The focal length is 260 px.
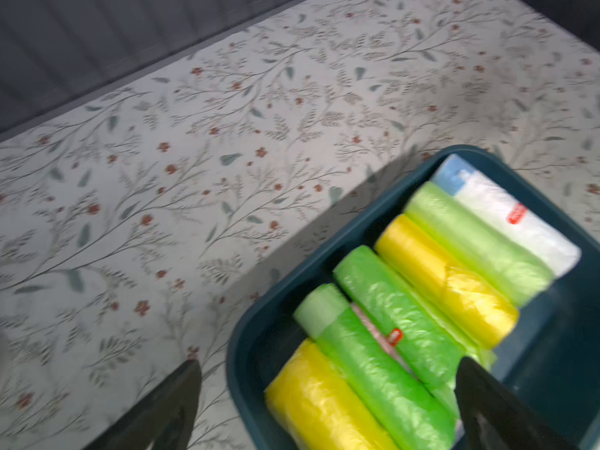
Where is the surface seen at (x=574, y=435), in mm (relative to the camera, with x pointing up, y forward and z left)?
(-157, 184, -220)

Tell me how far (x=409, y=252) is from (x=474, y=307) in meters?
0.067

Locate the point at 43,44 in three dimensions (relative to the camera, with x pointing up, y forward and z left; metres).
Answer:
(0.237, 0.401, 0.357)

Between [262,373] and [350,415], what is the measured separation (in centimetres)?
11.1

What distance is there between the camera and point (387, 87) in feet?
1.349

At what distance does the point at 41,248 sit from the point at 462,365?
46.3cm

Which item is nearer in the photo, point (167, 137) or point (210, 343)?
point (210, 343)

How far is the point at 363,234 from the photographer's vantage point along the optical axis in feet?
0.940

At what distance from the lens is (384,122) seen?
386 millimetres

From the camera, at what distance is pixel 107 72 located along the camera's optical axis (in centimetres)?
46.1

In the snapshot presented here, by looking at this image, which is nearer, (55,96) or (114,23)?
(114,23)

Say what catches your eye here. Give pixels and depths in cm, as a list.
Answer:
- yellow roll [317,406]: 18.9 cm
- green roll [376,373]: 19.7 cm

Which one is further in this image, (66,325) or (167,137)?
(167,137)

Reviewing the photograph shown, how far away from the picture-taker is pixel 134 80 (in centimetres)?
45.5

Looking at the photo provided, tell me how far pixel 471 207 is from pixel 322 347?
0.190m

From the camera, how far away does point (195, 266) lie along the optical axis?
0.329m

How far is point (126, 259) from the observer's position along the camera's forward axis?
34.0 centimetres

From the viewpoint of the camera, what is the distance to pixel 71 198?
378mm
